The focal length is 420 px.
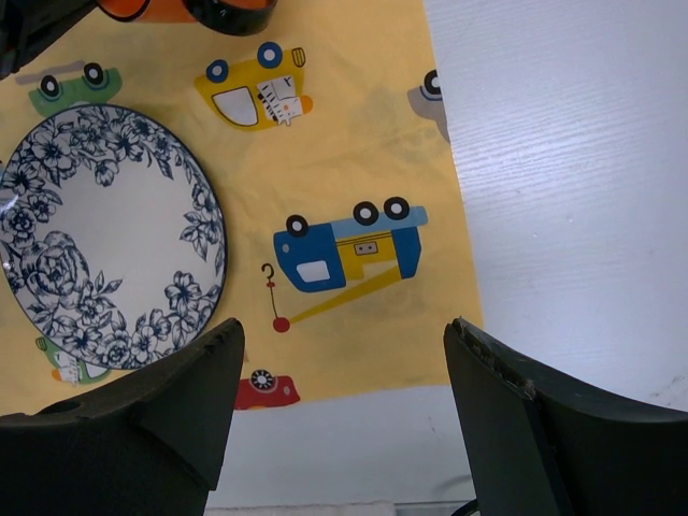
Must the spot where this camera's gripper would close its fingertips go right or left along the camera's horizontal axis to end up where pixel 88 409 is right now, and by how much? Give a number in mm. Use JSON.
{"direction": "left", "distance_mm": 43}

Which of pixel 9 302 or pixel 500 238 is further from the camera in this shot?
pixel 9 302

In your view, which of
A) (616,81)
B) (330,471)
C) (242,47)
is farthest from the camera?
(330,471)

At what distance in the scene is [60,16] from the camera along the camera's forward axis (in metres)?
0.21

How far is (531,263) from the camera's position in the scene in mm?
295

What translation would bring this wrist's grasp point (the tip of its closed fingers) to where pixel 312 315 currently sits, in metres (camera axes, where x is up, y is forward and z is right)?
(-0.019, 0.183, -0.027)

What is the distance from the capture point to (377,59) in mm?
295

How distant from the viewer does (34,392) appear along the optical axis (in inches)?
15.92

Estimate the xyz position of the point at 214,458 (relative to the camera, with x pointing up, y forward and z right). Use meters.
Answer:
(-0.054, 0.115, -0.037)

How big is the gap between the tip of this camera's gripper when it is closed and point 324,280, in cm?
17.7

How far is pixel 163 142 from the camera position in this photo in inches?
12.69

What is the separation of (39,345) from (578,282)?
0.47 m

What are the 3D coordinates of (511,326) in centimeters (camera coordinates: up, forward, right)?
(-4.7, 30.4, 11.7)

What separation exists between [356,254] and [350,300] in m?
0.04

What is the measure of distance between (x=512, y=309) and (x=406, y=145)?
0.14m

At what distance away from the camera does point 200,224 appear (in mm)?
334

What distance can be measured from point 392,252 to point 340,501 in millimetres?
218

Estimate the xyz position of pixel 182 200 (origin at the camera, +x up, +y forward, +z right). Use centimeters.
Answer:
(4.8, 33.5, -13.3)

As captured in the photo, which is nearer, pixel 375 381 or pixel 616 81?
pixel 616 81

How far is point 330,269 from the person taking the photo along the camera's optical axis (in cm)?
32.2

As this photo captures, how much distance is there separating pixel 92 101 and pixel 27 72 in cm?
6.9

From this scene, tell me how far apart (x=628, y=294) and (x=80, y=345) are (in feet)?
1.42

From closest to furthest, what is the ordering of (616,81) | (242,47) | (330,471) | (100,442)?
1. (100,442)
2. (616,81)
3. (242,47)
4. (330,471)

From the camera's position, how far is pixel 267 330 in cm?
34.2

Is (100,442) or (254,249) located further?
(254,249)

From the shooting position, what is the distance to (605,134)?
274mm

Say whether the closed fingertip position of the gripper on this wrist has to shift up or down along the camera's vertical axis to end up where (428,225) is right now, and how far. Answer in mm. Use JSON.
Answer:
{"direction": "up", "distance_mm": 49}
